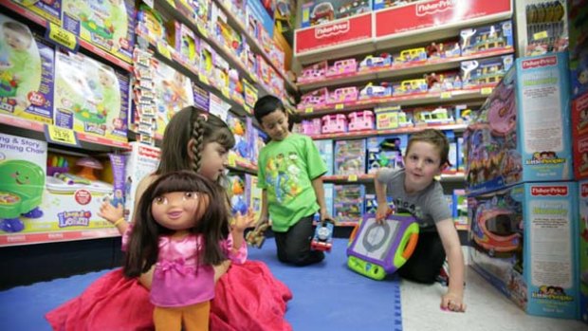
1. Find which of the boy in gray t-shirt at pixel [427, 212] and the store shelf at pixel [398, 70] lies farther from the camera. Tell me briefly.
The store shelf, by depth.
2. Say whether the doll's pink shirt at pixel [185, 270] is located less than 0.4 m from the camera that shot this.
No.
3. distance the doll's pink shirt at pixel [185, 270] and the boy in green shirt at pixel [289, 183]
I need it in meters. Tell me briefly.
Around 1.16 m, point to point.
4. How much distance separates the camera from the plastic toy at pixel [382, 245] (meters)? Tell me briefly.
About 1.62 m.
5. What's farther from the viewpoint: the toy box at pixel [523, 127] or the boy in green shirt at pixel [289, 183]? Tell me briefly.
the boy in green shirt
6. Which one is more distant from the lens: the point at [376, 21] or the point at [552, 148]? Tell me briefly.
Looks like the point at [376, 21].
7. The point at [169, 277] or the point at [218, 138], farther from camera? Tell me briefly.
The farther one is the point at [218, 138].
